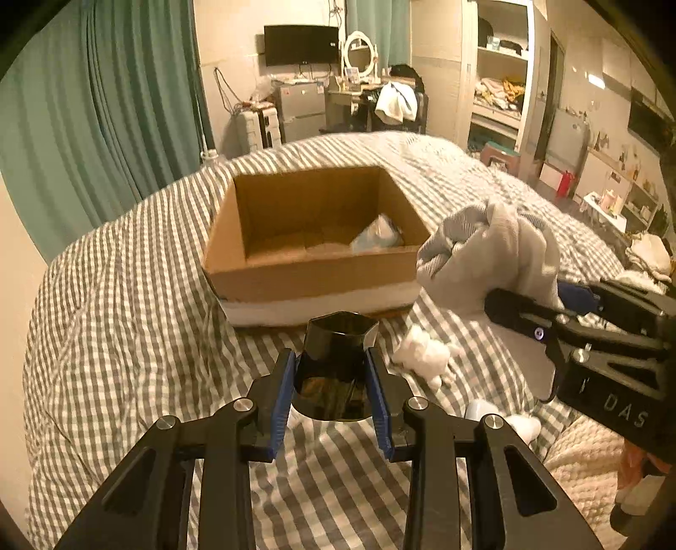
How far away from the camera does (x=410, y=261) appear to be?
9.38 inches

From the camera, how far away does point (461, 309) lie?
0.431 ft

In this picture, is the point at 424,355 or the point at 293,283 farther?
the point at 424,355

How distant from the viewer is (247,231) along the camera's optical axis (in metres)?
0.377

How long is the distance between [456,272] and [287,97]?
2.189m

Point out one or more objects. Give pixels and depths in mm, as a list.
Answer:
- checked bed (127, 339): 294 mm
- dark glossy cup (335, 360): 108 mm
- open cardboard box (313, 275): 228 mm
- small white plush toy (424, 356): 262 mm

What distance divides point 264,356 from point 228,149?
2385 mm

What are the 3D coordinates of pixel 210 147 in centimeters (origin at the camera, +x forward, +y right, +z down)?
(195.8, -108.0, -130.2)

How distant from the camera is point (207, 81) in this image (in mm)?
1498

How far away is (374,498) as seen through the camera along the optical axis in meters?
0.144

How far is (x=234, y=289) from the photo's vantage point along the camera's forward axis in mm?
224

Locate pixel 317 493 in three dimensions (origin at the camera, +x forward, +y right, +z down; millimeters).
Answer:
(146, -8, 148)

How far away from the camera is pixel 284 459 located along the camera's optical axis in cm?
17.4

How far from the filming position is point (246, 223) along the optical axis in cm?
37.0

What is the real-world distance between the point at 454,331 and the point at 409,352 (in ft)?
0.257

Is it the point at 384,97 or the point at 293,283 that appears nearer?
the point at 293,283

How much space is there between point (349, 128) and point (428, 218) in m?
1.689

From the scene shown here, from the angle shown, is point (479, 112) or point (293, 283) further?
point (479, 112)
